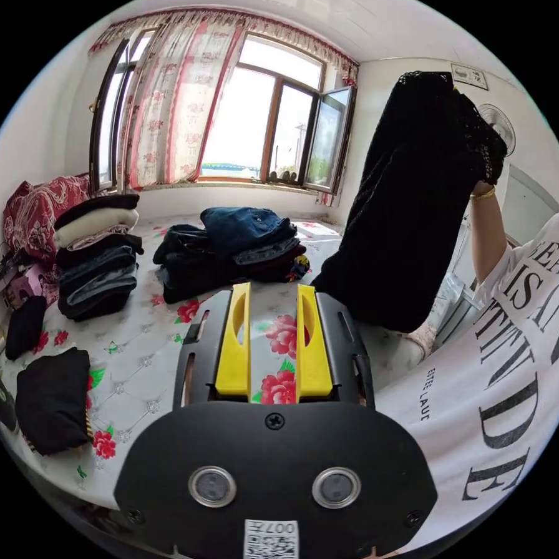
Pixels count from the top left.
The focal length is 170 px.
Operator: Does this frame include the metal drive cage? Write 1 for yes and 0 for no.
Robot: 0
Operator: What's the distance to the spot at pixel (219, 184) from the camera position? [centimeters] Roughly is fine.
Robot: 163 centimetres
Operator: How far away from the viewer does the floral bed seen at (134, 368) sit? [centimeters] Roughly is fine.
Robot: 38 centimetres
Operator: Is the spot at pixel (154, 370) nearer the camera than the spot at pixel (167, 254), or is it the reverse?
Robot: the spot at pixel (154, 370)
